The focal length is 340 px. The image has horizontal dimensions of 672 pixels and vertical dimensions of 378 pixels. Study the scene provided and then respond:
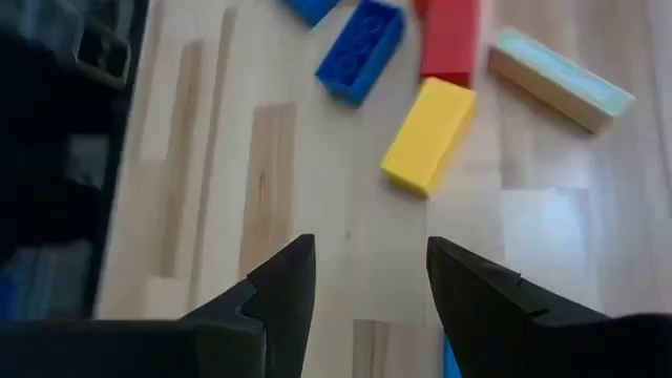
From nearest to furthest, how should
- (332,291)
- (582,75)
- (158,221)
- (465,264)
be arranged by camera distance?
(465,264) → (582,75) → (332,291) → (158,221)

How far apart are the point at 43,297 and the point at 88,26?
0.824 feet

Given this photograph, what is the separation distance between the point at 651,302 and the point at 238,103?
0.951 ft

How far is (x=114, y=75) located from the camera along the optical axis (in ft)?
1.04

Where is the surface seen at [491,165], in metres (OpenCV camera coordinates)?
(0.090, -0.016, 0.203)

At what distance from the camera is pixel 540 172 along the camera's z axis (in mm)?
193

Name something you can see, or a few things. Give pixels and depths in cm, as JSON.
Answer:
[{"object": "yellow bar", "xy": [429, 133], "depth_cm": 18.9}, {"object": "blue block", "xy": [361, 51], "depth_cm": 22.3}]

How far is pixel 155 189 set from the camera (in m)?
0.29

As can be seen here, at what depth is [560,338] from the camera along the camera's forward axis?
0.05 metres

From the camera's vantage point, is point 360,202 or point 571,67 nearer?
point 571,67

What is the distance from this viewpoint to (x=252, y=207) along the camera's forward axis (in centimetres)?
25.5

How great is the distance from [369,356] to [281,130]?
0.17m

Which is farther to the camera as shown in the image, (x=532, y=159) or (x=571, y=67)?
(x=532, y=159)

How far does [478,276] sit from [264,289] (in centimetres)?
4.6

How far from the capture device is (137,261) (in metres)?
0.28

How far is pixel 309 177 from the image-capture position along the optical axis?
24.4 centimetres

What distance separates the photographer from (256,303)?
63 mm

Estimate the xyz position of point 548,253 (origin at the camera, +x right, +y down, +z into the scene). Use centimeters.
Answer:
(11.3, 3.4, 18.4)
